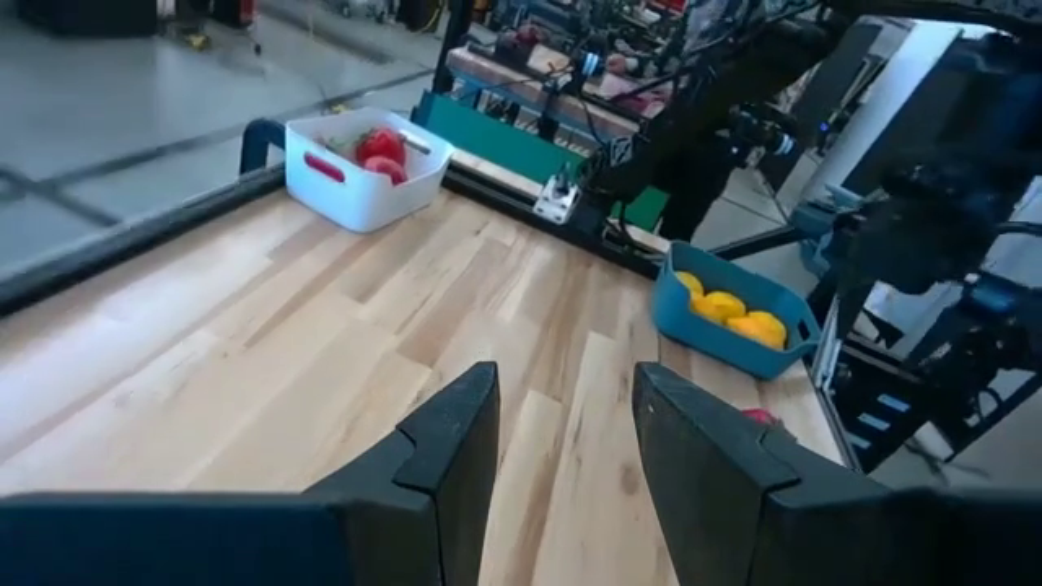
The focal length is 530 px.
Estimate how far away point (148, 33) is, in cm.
323.1
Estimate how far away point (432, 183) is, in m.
0.709
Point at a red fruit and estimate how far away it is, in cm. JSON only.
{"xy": [381, 144], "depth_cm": 69.7}
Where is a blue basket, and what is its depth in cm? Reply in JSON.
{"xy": [722, 275], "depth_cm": 73.9}
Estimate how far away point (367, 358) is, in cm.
45.7
